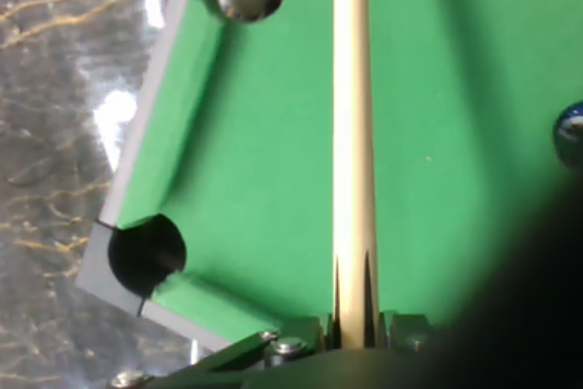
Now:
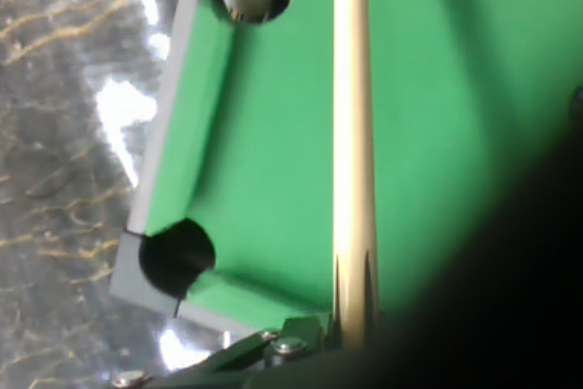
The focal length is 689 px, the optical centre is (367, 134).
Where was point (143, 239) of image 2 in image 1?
[113, 232]
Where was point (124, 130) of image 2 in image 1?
[118, 126]
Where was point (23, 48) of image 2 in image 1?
[21, 33]
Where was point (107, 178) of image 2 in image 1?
[90, 171]
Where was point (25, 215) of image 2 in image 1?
[6, 202]
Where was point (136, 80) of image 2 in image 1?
[128, 74]
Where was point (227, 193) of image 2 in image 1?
[204, 192]
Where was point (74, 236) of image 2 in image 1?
[52, 228]
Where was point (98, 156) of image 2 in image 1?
[84, 148]
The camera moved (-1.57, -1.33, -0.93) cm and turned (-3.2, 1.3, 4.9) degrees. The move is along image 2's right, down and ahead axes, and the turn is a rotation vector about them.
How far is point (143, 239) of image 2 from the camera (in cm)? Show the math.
Match in image 1: (113, 232)
Lens distortion: small
Corrected for the turn = (113, 232) rotated by (3.2, -1.3, -4.9) degrees = (105, 216)
Parallax in x = 105 − 143 = -38 px
Pixels from centre = 105 − 367 = -262 px
Depth = (focal length × move right − pixels from centre × move ahead) ÷ parallax = (689 × (-1.57) − (-262) × (-0.93)) ÷ (-38) = (-1081.73 − 243.66) ÷ (-38) = -1325.39 ÷ (-38) = 34.9 cm
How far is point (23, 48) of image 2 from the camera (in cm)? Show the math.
Match in image 1: (21, 33)
Lens distortion: small
Corrected for the turn = (21, 33) rotated by (3.2, -1.3, -4.9) degrees = (-11, 23)
Parallax in x = -11 − 23 = -34 px
Pixels from centre = -11 − 367 = -378 px
Depth = (focal length × move right − pixels from centre × move ahead) ÷ parallax = (689 × (-1.57) − (-378) × (-0.93)) ÷ (-34) = (-1081.73 − 351.54) ÷ (-34) = -1433.27 ÷ (-34) = 42.2 cm
